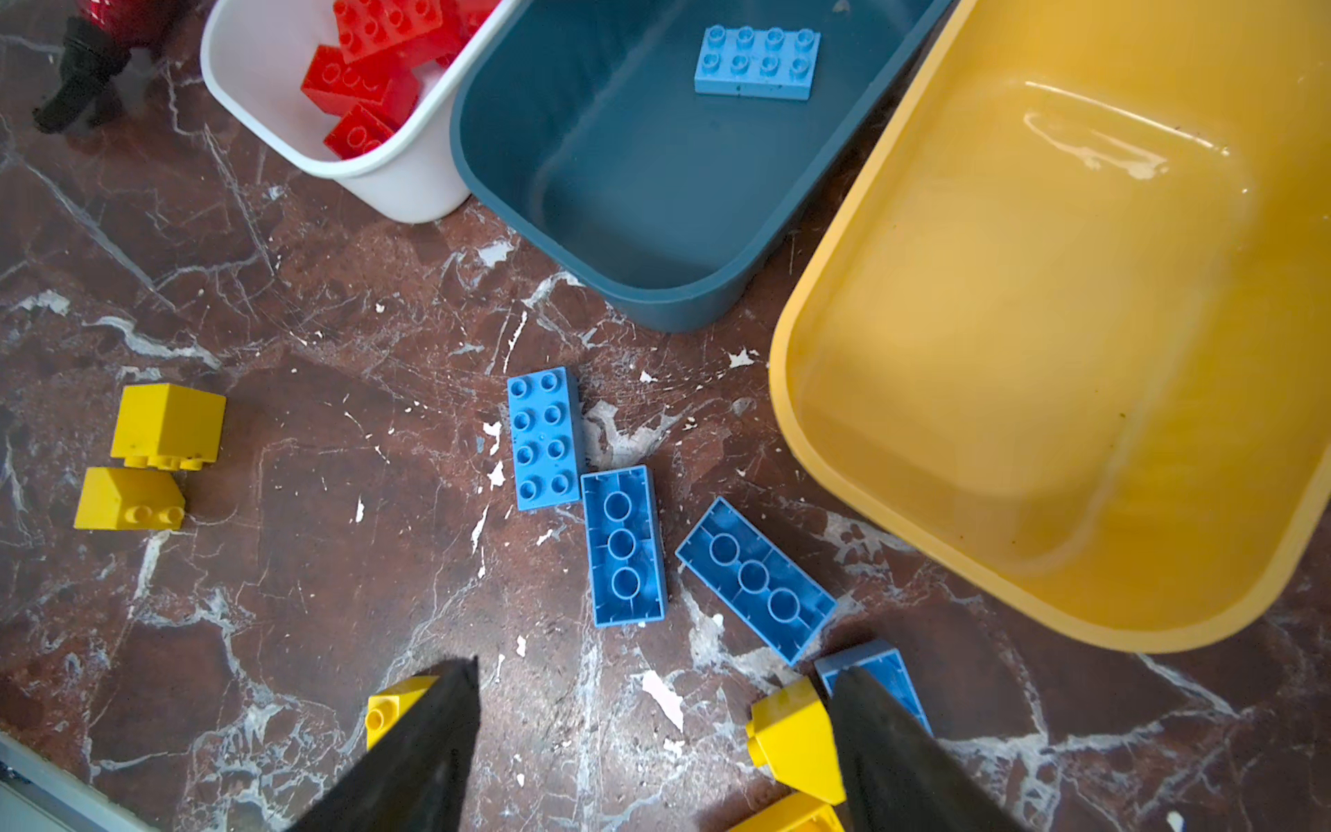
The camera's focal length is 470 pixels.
To move the blue studded rectangular brick seen at [884, 660] farther from the middle of the picture, which way would it have to go, right or left?
Answer:
Right
To approach the blue studded rectangular brick seen at [884, 660], should a gripper at the image's centre head left or right in the picture?
Answer:
Right
From the middle of the image, which direction, right or left, should a sideways sweep go so that it meets the white container seen at [261, 36] on its way to the border?
Answer:
Left
